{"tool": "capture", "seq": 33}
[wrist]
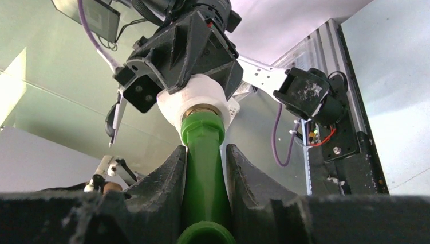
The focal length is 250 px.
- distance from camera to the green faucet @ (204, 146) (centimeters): 13
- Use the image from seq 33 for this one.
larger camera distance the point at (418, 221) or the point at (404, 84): point at (404, 84)
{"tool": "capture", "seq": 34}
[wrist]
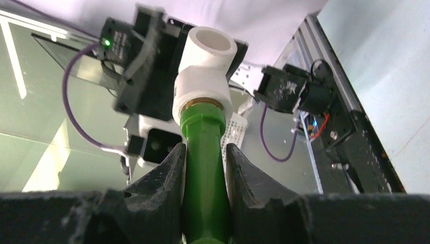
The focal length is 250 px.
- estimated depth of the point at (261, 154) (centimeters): 74
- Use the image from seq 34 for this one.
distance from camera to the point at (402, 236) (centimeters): 3
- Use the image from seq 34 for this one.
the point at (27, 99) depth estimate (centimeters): 130
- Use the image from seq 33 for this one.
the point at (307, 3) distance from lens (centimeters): 65
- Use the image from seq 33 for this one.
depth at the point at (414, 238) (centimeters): 3
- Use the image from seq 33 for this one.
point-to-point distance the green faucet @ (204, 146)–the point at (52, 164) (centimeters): 214
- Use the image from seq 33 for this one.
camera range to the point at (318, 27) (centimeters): 70
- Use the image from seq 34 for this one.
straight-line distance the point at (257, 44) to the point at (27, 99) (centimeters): 127
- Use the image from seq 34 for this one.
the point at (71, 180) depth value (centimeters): 175
